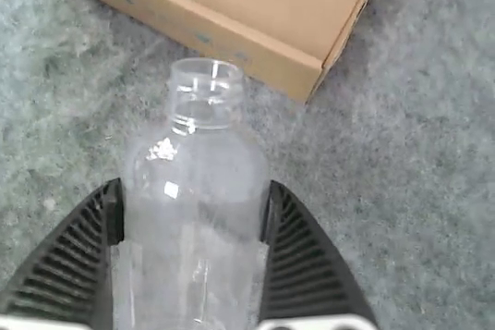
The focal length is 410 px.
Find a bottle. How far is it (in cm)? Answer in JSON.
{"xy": [196, 178], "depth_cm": 12.0}
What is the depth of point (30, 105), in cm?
25.0
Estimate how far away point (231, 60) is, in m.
0.228
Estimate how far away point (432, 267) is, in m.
0.209
